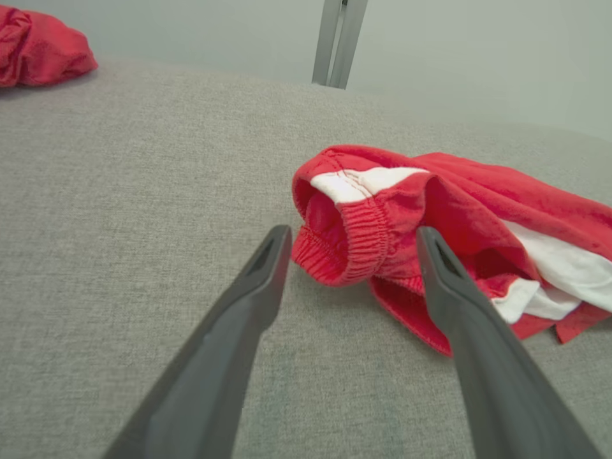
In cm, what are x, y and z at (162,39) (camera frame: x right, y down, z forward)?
(-26.8, -35.8, 60.1)

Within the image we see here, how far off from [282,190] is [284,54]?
0.525 m

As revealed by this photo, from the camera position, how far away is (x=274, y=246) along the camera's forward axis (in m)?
0.094

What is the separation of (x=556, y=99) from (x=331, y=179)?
0.938m

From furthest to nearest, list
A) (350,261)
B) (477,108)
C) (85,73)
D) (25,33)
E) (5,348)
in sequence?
(477,108)
(85,73)
(25,33)
(5,348)
(350,261)

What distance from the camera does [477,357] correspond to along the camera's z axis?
61 millimetres

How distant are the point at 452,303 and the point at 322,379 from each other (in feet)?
0.318

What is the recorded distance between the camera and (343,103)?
1.138 feet

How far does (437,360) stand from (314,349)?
67 mm

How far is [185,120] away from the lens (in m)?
0.265

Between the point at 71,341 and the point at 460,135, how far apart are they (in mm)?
376

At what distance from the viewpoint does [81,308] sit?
0.513 feet

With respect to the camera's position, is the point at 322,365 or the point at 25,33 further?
the point at 25,33

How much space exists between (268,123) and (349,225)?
0.194 meters

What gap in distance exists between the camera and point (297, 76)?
665 millimetres

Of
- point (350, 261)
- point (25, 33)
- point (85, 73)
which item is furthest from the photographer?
point (85, 73)

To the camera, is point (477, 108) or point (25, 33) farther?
point (477, 108)

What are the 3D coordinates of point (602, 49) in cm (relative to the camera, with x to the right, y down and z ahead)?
(71.3, -43.7, 63.2)

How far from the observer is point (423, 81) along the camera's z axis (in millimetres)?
673

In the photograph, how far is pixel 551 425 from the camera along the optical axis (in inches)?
1.84

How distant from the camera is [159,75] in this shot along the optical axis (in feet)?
1.055

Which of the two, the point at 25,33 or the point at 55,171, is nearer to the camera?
the point at 55,171

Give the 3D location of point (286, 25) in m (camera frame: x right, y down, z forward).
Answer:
(-0.037, -0.395, 0.593)
